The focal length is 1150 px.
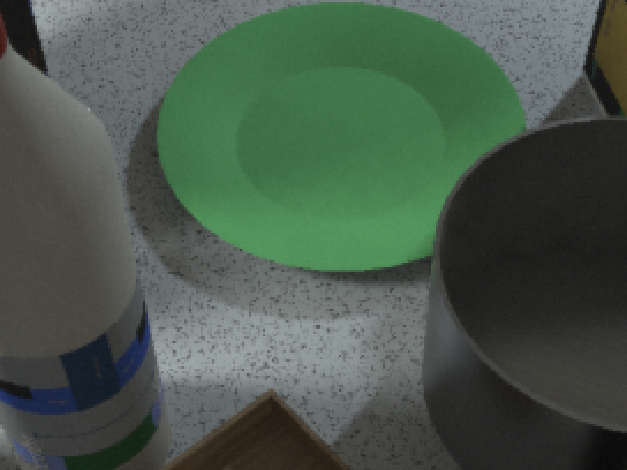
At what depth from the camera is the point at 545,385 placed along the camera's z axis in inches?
26.18

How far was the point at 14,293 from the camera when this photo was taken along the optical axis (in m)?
0.461

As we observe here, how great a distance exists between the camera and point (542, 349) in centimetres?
68.1

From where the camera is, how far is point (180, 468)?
61.5 centimetres

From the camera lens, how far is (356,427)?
65.2 centimetres

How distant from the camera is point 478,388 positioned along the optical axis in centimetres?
56.5

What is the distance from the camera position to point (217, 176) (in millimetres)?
759
